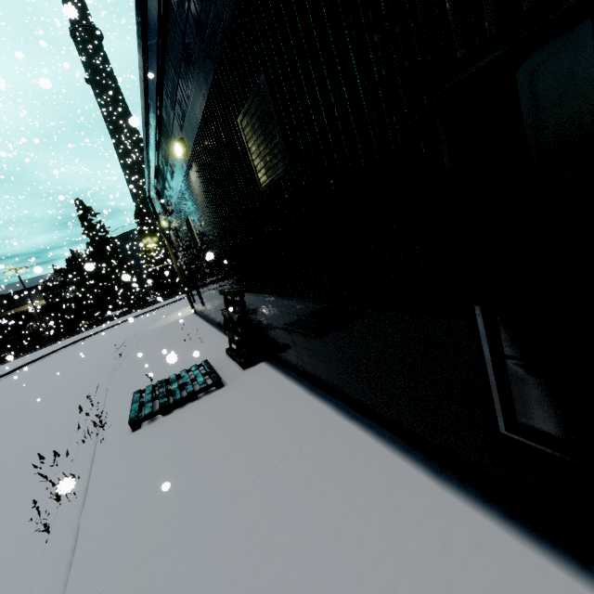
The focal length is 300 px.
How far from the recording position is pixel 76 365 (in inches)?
647

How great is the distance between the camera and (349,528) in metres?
2.70

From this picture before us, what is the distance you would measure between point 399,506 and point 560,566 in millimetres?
1121

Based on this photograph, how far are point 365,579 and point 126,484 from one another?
12.2ft

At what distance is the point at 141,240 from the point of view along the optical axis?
5034cm

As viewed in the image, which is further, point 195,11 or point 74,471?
point 74,471

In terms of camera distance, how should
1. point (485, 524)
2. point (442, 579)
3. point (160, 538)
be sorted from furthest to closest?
point (160, 538) → point (485, 524) → point (442, 579)

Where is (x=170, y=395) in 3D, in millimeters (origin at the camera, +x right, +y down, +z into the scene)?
(-3008, 2347, 7051)

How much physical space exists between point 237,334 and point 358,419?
4674mm

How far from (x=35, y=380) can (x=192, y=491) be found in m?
17.8

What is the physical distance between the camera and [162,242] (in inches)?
2213

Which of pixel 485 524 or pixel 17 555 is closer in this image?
pixel 485 524

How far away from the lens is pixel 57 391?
12.2 meters

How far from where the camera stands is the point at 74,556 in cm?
338

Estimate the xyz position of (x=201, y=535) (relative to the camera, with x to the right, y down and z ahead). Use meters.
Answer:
(-1.00, 2.51, 3.13)

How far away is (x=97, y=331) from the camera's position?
2923 centimetres

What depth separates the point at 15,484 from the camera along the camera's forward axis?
5.96 m

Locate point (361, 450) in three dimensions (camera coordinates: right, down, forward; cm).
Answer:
(77, 183, 354)

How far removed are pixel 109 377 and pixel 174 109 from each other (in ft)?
29.2

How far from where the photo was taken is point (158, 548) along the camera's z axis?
10.3 feet

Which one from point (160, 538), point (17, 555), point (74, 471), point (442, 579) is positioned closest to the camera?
point (442, 579)

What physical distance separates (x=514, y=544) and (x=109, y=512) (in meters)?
4.52

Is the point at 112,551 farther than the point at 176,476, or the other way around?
the point at 176,476
